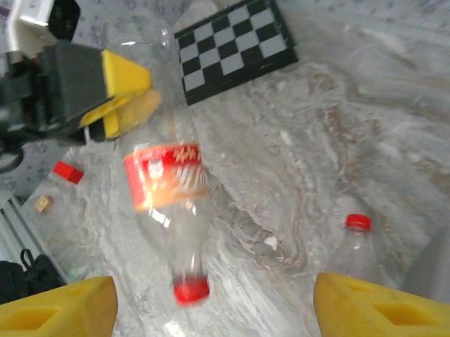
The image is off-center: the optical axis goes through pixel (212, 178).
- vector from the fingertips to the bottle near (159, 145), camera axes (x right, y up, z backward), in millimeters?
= -41, 61, -129
